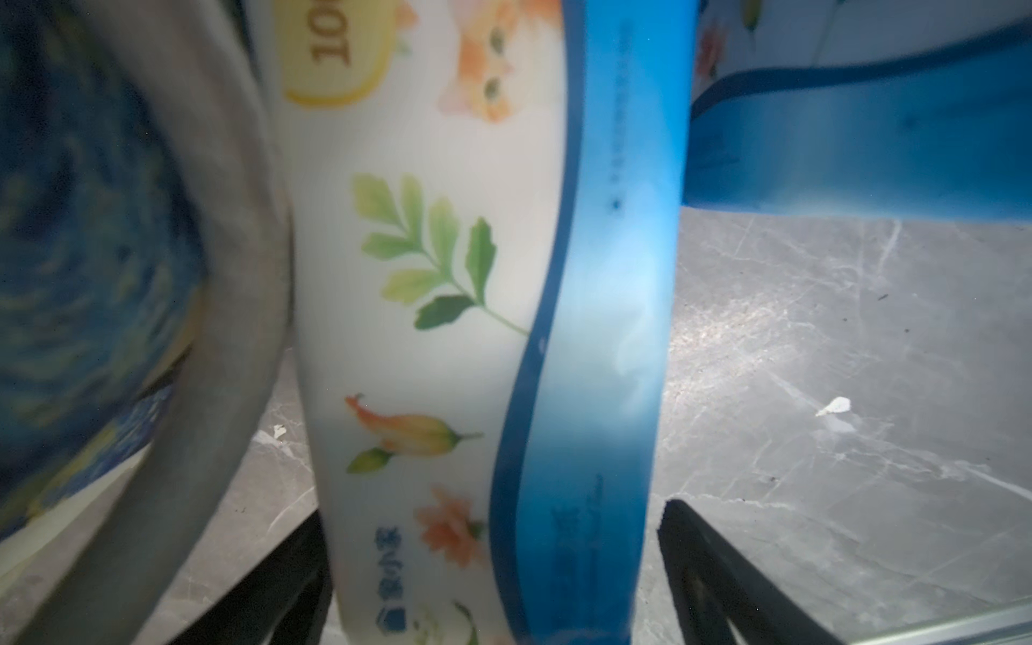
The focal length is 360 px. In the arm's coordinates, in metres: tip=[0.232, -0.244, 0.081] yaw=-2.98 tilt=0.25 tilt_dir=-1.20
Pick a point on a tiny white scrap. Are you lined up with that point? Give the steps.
Tiny white scrap: at (840, 404)
Spot straight below the gripper: (507, 521)
Offset right in the picture ≈ 0.135 m
Offset up in the picture ≈ 0.003 m
Picture right, in the arm's axes = (cos(yaw), sin(yaw)) = (cos(-2.98), sin(-2.98)) = (-0.987, -0.161)
Picture up, in the arm's axes = (-sin(yaw), cos(yaw)) = (0.161, -0.987)
Move = offset right · picture right + offset up · picture up = 0.135 · (-0.987, -0.161) + 0.003 · (0.161, -0.987) = (-0.133, -0.025) m
Target = tip + move = (0.232, -0.244) + (-0.133, -0.025) = (0.099, -0.269) m
Distance to move = √((-0.133)² + (-0.025)²) = 0.135 m
Lined up (within 0.02 m)? 0.135 ≥ 0.02, so no
